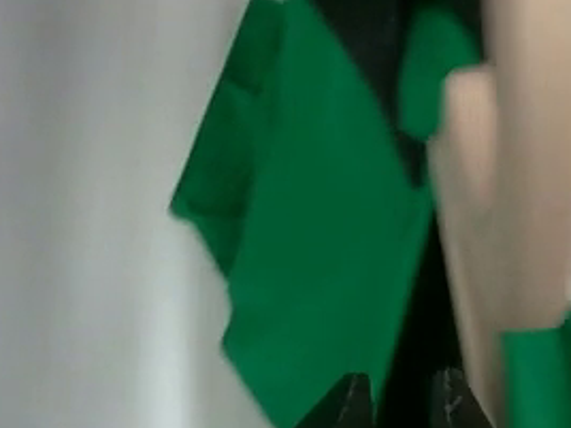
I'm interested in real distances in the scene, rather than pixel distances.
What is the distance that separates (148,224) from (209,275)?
0.124 ft

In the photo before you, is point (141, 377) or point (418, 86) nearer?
point (418, 86)

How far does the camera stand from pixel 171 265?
0.41 metres

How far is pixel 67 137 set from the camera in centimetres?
42.7

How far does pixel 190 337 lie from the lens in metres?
0.40

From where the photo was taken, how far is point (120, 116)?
0.43m

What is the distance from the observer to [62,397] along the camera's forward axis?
0.38m

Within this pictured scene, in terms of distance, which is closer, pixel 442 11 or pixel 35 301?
pixel 442 11

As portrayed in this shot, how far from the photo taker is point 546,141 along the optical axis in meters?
0.08

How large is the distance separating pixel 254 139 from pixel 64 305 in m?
0.11

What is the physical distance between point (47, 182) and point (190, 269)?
3.05 inches

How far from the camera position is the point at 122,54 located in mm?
446

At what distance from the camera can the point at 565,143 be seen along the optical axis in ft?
0.26

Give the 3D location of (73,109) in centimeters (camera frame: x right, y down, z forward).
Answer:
(-10.0, -4.9, 43.3)

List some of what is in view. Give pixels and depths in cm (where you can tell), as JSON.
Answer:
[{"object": "hanger", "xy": [520, 86]}, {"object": "shirt", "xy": [305, 256], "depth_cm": 35.8}]

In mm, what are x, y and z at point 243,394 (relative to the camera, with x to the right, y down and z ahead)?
(-18, 83, 388)

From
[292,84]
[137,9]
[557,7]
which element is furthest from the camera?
[137,9]

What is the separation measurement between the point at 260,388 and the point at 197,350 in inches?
1.55
